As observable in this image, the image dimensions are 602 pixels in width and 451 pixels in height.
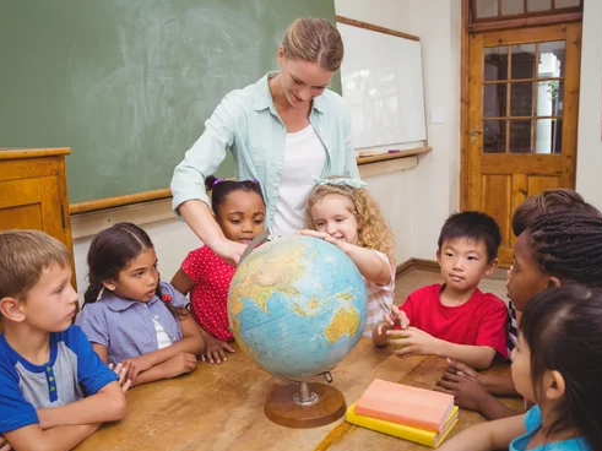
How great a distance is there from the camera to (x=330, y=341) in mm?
1402

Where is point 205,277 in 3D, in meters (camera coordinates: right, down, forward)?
(-0.40, 0.22, 2.38)

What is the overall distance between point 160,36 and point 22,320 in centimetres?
228

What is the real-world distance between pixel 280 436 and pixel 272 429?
0.14 ft

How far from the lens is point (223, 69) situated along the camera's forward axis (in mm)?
3808

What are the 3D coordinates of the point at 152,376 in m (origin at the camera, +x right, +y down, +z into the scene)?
(-0.49, 0.50, 1.87)

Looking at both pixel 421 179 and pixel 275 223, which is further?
pixel 421 179

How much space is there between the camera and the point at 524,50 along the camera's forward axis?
244 inches

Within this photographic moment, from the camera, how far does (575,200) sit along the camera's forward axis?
2177 mm

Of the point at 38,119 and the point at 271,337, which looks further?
the point at 38,119

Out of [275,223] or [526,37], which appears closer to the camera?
[275,223]

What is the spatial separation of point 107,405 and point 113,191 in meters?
1.87

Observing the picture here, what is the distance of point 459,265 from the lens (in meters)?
2.12

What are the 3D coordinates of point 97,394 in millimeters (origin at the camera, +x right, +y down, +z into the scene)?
(-585, 484, 1641)

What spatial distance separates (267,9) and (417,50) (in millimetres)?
2869

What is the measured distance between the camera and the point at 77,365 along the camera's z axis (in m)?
1.70

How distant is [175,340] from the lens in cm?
214

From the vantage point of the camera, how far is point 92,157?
10.2 ft

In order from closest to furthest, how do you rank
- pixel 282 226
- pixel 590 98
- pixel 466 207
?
pixel 282 226 → pixel 590 98 → pixel 466 207

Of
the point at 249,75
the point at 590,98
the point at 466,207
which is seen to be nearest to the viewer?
the point at 249,75

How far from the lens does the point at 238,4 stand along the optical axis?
3.89 metres

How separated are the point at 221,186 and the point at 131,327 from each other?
66 centimetres

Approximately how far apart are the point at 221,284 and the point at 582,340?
1518mm
